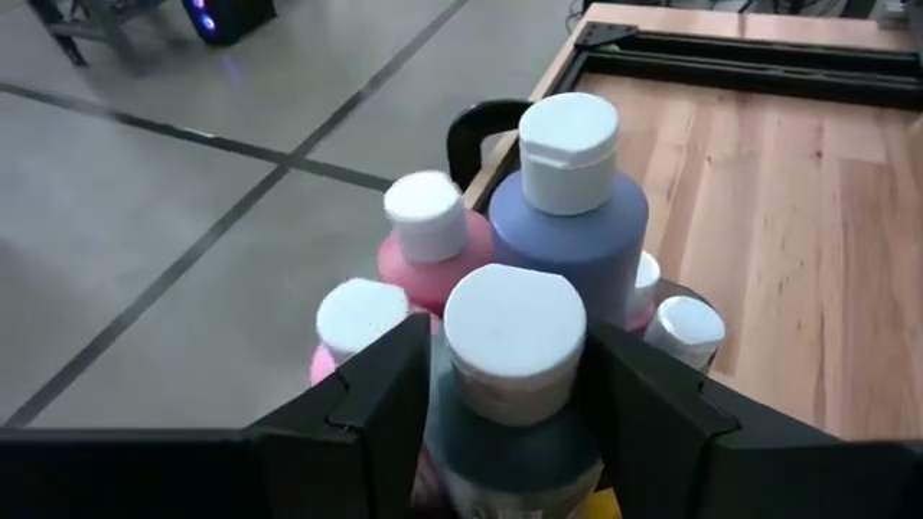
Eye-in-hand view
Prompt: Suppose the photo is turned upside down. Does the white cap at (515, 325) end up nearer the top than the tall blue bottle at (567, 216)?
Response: yes

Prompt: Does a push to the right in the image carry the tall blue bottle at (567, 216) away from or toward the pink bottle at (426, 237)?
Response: away from

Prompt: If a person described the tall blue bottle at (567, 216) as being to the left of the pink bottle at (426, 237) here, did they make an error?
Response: yes

